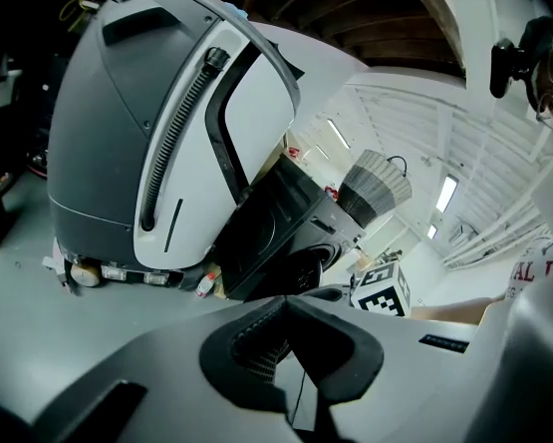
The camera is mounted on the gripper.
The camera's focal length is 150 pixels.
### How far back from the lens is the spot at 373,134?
2.644 m

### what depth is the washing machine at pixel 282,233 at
0.660 m

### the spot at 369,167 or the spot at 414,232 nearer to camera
the spot at 369,167

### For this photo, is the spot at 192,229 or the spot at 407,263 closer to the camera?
the spot at 192,229

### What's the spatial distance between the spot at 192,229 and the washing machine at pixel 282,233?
0.362 m

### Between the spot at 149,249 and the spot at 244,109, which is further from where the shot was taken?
the spot at 149,249

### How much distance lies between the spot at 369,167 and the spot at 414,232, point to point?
5.551 m

